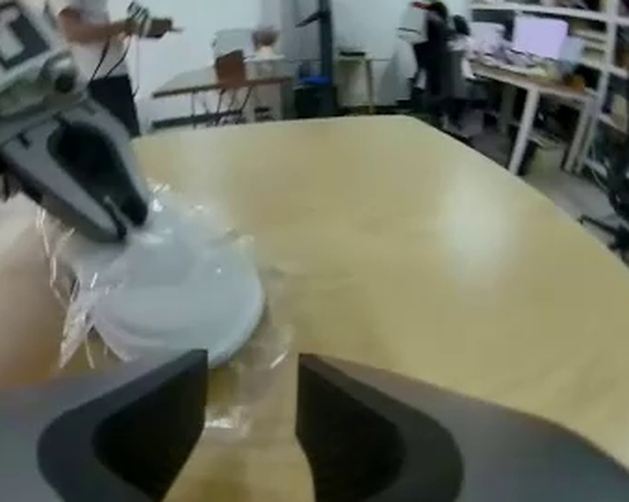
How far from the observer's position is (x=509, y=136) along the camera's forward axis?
2.833 meters

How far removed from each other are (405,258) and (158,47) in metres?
3.377

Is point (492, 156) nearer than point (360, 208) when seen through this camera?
No

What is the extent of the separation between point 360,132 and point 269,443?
1.499ft

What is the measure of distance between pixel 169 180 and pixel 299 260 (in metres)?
0.209

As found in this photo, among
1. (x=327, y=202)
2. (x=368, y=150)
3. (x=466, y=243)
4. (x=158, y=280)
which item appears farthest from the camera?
(x=368, y=150)

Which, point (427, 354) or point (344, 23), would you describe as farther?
point (344, 23)

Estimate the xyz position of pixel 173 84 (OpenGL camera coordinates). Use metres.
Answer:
(-0.632, 0.775, -1.048)

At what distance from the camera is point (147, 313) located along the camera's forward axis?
0.142 m

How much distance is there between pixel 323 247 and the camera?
23.0cm

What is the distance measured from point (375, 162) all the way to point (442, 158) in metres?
0.109

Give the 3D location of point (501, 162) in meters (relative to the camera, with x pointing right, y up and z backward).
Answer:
(1.671, 0.726, -2.253)

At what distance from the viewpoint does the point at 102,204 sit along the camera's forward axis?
155 millimetres

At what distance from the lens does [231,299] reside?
0.521 ft

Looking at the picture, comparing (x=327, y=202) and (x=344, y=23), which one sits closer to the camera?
(x=327, y=202)

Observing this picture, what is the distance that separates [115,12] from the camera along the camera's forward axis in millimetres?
1809

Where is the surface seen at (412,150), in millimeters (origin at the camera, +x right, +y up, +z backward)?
(151, 146, -405)

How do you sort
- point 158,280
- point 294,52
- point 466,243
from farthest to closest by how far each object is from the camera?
point 294,52 → point 466,243 → point 158,280

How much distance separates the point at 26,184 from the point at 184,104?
3293 millimetres

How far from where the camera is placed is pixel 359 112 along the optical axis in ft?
9.783

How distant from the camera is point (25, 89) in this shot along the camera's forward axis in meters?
0.099

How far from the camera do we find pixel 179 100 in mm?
2641

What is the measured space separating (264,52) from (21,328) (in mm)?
2353
